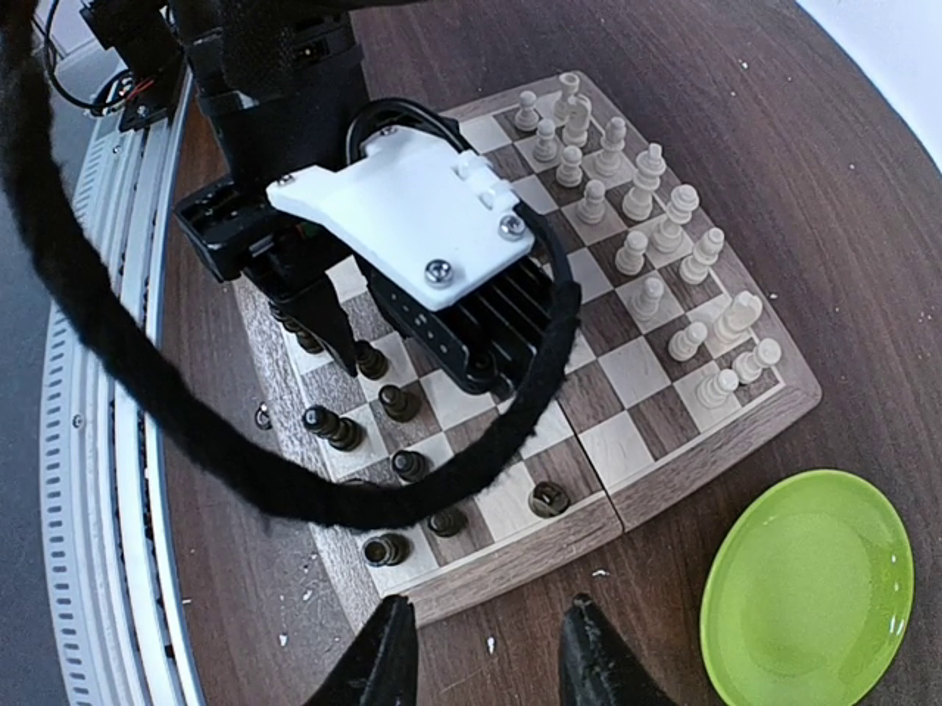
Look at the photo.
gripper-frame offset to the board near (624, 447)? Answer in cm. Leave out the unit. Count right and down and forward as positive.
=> 7, 5, 14
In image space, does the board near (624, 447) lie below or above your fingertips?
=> above
